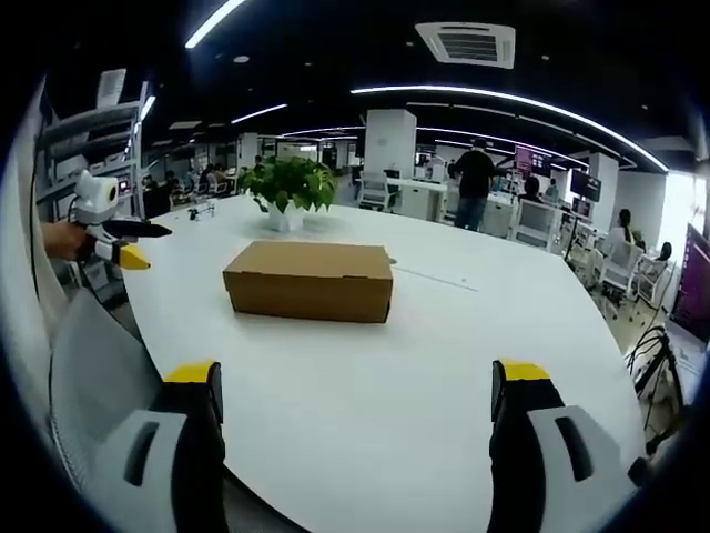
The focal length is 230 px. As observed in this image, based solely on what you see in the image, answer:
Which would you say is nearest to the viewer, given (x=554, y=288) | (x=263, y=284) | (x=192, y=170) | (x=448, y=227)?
(x=263, y=284)

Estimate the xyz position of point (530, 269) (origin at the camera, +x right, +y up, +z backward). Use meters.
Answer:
(0.613, -0.024, -0.652)

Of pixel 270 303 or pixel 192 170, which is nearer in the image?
pixel 270 303

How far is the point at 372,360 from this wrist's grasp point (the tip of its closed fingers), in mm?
218

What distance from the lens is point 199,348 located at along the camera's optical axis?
0.305 m

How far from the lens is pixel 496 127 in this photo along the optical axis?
14.664ft

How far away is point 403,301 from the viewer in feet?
1.554

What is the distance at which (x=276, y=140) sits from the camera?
5.792 meters

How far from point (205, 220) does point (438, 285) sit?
1176 millimetres

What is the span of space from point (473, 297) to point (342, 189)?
5084 mm

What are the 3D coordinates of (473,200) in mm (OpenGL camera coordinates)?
(1420, 749, -2508)

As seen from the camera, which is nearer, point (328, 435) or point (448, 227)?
point (328, 435)

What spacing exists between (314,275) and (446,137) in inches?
260.10

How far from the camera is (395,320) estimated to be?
415 mm

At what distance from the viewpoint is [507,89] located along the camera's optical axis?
241.7cm

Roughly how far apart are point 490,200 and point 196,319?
3099 mm

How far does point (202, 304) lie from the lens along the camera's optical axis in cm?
41.2

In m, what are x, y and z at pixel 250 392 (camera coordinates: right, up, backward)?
(-0.139, -0.172, -0.251)

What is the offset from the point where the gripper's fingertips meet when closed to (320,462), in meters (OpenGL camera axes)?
(-0.049, -0.155, -0.049)

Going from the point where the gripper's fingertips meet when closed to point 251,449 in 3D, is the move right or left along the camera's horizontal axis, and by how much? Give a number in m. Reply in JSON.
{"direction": "left", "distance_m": 0.127}

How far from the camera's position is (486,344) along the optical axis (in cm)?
34.6

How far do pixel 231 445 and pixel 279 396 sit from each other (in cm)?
9.6

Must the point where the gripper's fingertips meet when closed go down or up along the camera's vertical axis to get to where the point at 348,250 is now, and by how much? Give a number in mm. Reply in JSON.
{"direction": "up", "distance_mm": 80}

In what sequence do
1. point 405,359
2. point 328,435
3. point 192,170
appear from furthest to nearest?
point 192,170 > point 405,359 > point 328,435

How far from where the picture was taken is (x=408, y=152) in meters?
5.379

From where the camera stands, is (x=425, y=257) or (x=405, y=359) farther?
(x=425, y=257)

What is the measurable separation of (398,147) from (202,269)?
5649 mm
